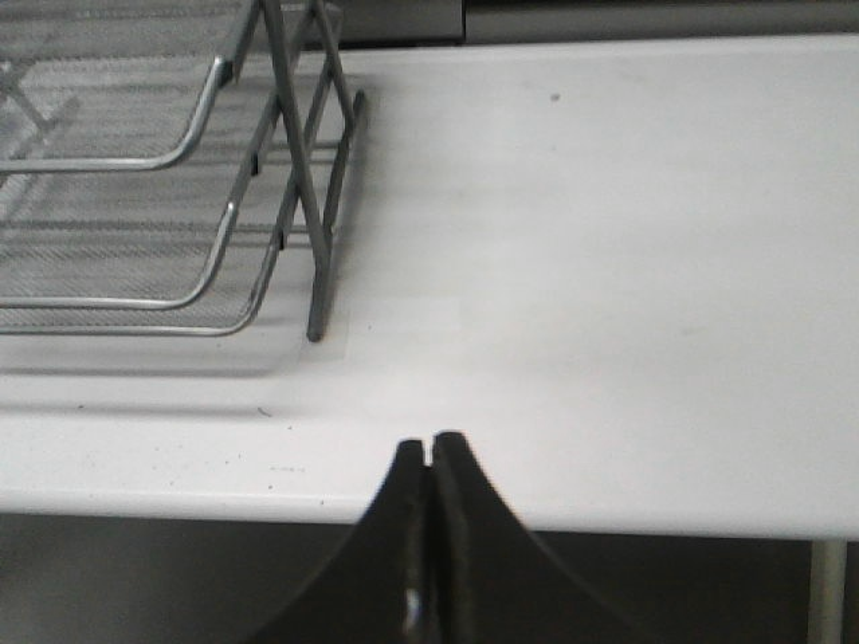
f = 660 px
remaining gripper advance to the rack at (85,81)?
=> 31.2cm
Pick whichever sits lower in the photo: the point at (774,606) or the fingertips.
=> the point at (774,606)
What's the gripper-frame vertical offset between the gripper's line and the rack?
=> 5.8cm up
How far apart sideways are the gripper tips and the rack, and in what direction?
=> 20.4cm to the left
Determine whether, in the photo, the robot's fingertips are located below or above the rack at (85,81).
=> below
